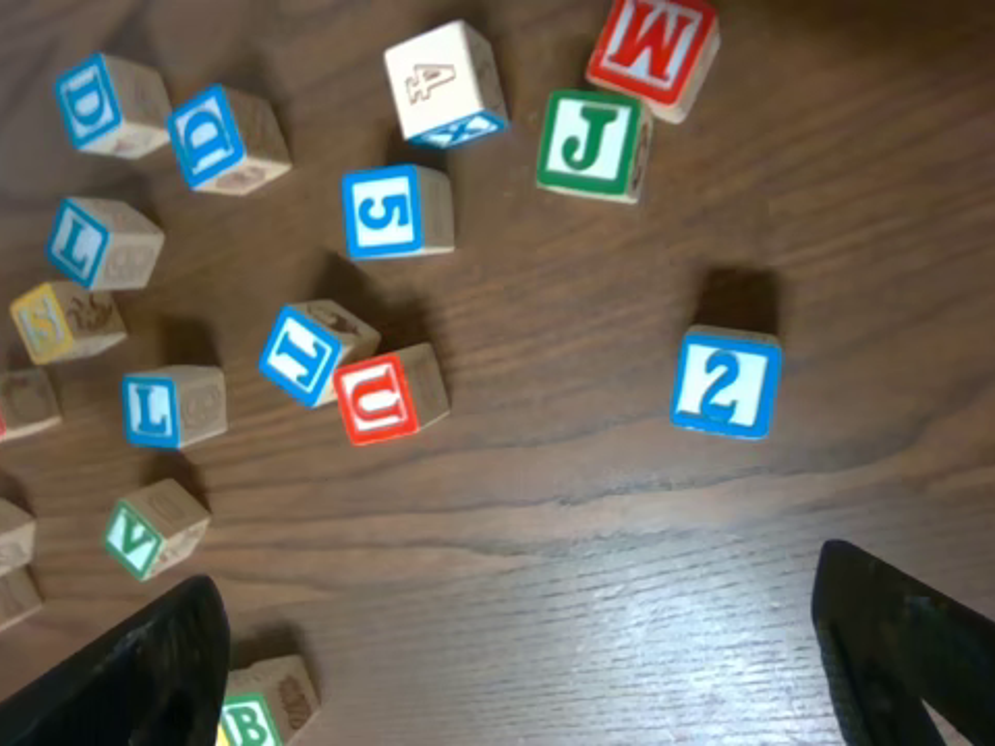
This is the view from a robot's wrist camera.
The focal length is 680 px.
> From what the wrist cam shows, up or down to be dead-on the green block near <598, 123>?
up
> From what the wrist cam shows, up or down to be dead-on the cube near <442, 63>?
up
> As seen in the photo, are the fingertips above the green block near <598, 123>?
no
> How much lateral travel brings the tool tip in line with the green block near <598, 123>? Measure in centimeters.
right by 3.0 centimetres
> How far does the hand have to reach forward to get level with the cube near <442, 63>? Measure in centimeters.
roughly 17.1 centimetres
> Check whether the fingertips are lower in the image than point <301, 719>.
no
